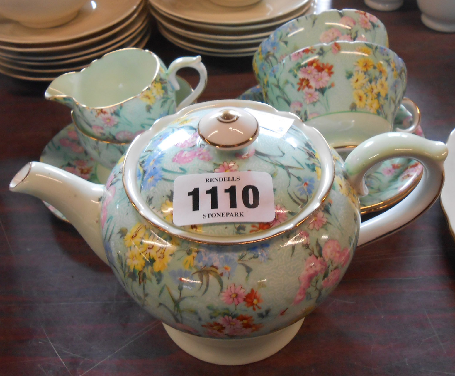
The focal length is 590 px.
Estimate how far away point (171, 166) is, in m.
0.29
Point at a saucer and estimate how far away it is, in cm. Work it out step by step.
Location: (386, 172)
Edges: (249, 88), (412, 189)
Size in pixels = sqrt((412 - 249)^2 + (189 - 88)^2) = 192 px
Real size: about 13.1 cm
Depth = focal length * real size / size in pixels = 590 * 13.1 / 192 = 40.3 cm
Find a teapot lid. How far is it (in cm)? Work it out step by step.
Location: (228, 172)
Edges: (122, 176), (334, 167)
Size in pixels = sqrt((334 - 122)^2 + (176 - 167)^2) = 212 px
Real size: about 10.2 cm
Depth = focal length * real size / size in pixels = 590 * 10.2 / 212 = 28.4 cm
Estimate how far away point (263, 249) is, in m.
0.27
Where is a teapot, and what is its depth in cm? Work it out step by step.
Location: (232, 221)
Edges: (13, 189), (433, 202)
Size in pixels = sqrt((433 - 13)^2 + (202 - 189)^2) = 420 px
Real size: about 20.2 cm
Depth = focal length * real size / size in pixels = 590 * 20.2 / 420 = 28.4 cm
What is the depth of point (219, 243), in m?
0.27
